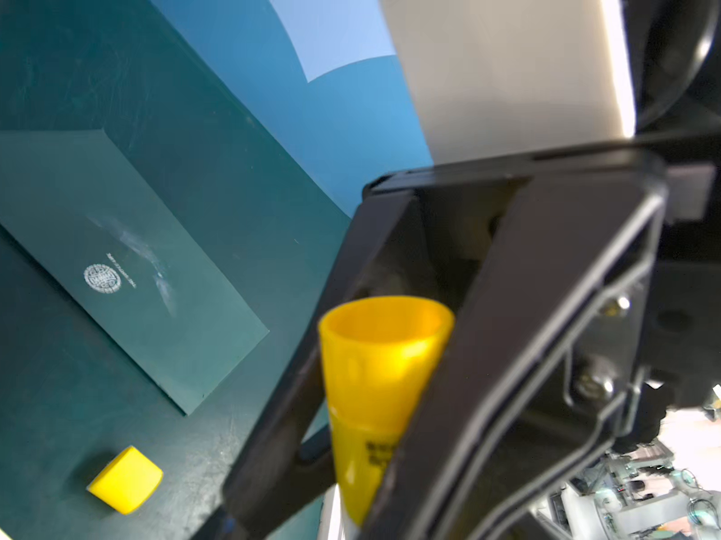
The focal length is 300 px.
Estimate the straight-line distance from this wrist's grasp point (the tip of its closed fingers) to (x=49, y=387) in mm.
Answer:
204

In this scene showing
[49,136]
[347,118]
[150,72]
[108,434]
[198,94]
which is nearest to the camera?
[108,434]

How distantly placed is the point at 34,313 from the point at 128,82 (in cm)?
23.9

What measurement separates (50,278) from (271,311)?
0.540 ft

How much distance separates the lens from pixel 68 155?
9.63 inches

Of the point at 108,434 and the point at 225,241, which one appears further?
the point at 225,241

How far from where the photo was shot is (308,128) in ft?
1.635

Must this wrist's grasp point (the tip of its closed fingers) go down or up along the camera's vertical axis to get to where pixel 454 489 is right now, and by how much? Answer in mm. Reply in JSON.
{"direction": "up", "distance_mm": 22}

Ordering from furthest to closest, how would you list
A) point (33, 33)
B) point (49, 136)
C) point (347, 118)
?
point (347, 118)
point (33, 33)
point (49, 136)

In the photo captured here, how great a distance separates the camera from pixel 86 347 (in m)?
0.200

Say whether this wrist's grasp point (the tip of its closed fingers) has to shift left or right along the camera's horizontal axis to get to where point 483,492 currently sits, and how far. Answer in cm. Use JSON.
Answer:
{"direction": "right", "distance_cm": 2.2}

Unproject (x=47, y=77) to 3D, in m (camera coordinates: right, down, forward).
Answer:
(-0.250, -0.145, 0.262)

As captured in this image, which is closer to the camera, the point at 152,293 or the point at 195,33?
the point at 152,293

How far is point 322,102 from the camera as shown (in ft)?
1.575

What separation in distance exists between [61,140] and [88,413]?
195mm

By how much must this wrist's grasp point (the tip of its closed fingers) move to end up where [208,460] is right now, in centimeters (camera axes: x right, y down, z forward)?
(-11.5, 7.5, 12.7)

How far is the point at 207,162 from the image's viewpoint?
1.149 feet

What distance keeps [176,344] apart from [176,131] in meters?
0.221

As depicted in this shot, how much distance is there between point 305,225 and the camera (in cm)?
43.7

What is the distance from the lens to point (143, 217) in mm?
266

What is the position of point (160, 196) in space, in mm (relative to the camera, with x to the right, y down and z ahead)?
(-181, -62, 287)

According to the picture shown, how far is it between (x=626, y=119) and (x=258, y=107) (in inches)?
19.52

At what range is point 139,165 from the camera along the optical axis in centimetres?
28.6

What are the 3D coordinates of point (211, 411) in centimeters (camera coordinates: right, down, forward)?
(-11.6, 10.4, 23.6)

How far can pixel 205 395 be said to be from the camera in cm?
23.7

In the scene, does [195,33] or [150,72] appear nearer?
[150,72]

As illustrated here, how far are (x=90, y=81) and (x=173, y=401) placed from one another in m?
0.276
